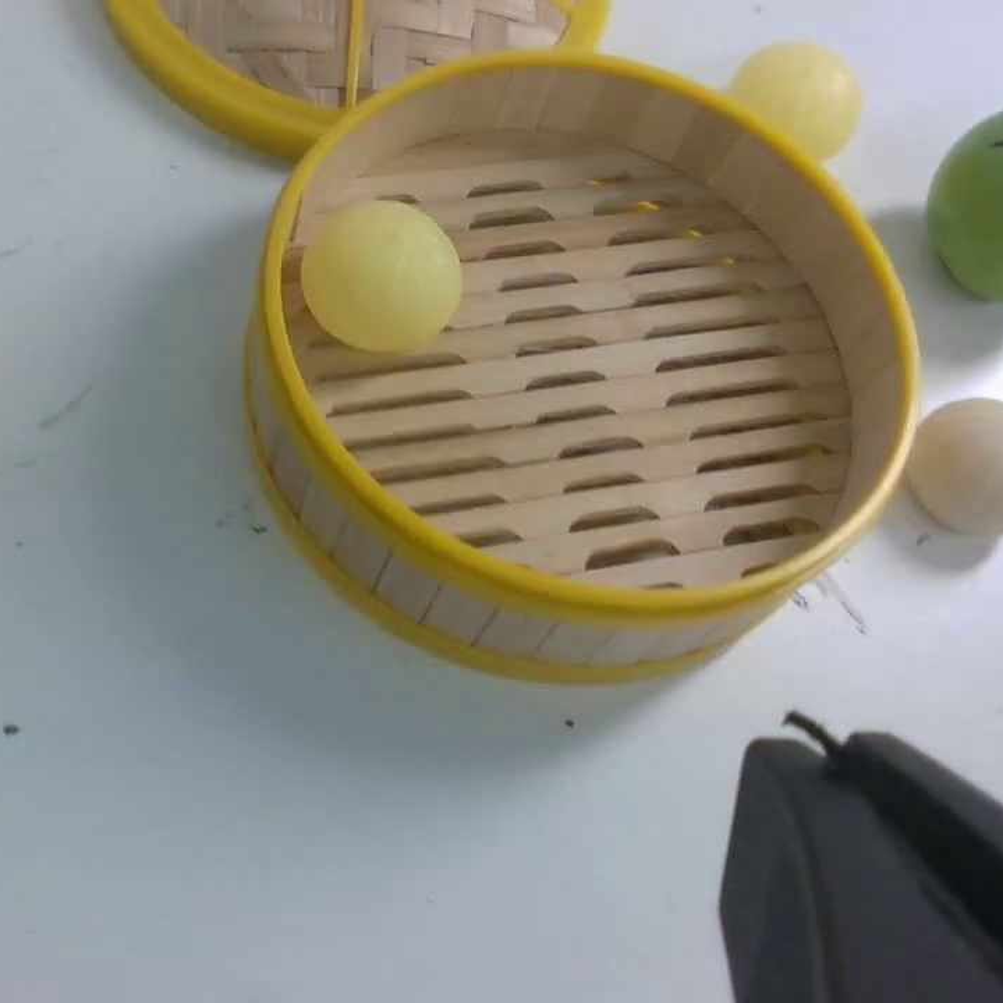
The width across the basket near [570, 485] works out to 8.3 inches.
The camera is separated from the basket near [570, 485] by 16.5 inches.
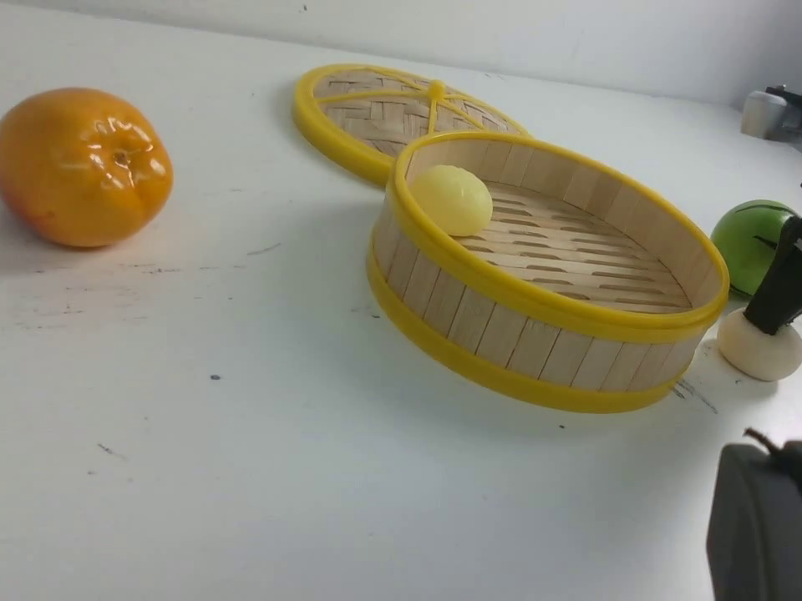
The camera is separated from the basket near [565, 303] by 15.0 inches.
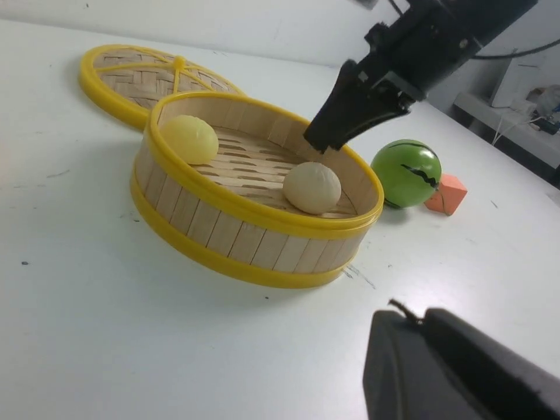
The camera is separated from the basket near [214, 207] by 15.4 inches.
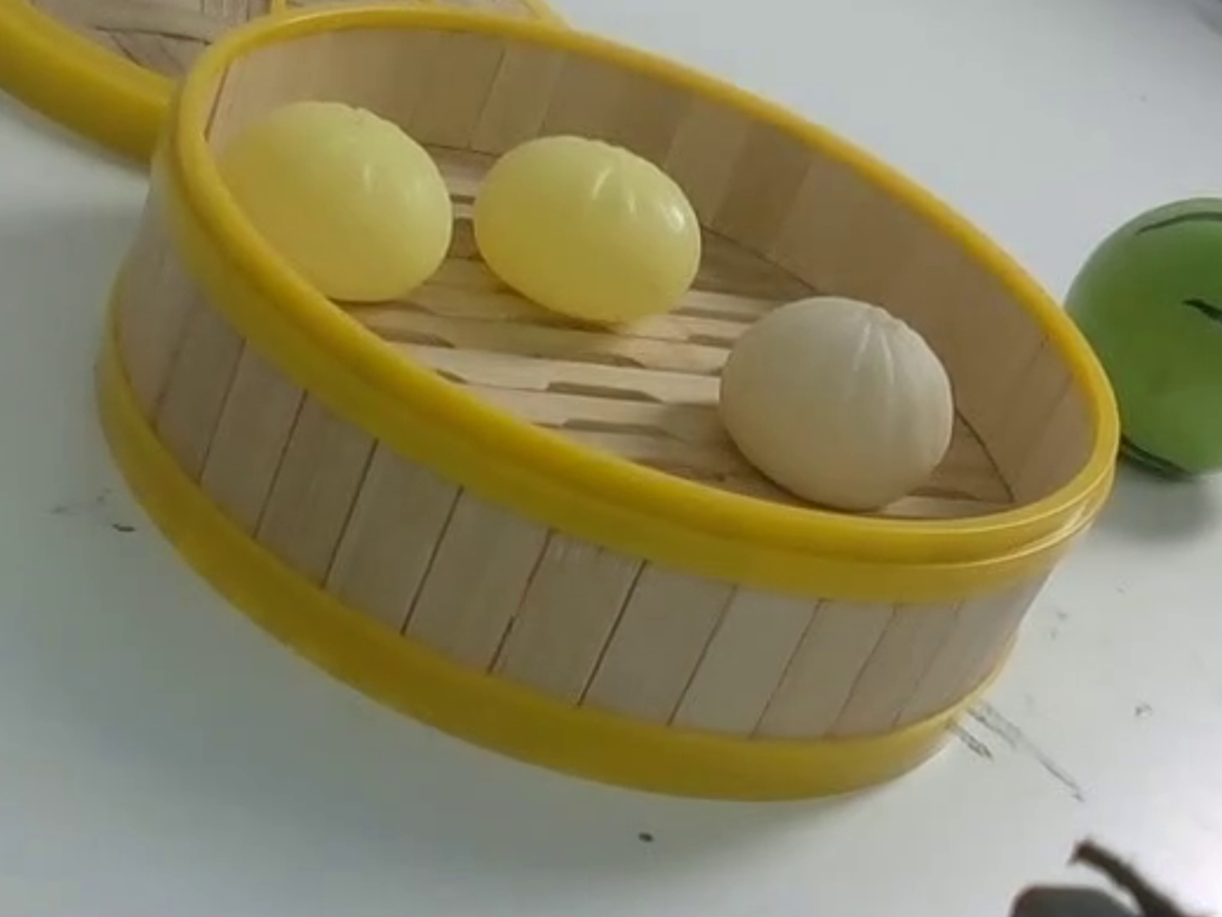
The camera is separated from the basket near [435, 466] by 15.4 inches.
